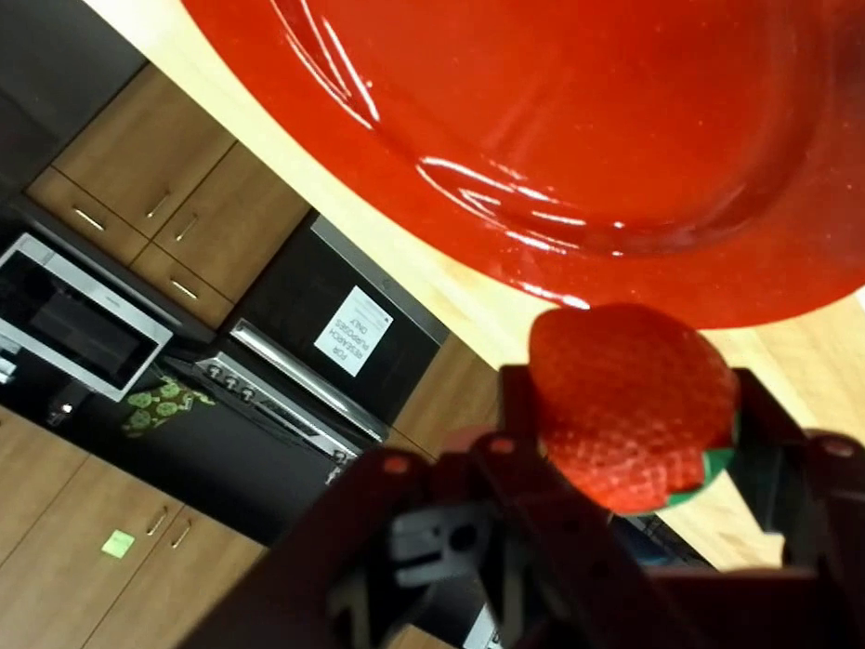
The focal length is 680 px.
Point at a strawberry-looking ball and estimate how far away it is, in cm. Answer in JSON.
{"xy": [634, 410], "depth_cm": 13.9}
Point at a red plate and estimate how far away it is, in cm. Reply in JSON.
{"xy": [596, 92], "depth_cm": 22.1}
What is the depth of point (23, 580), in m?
2.24
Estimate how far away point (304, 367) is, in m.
2.47
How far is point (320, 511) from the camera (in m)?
0.10
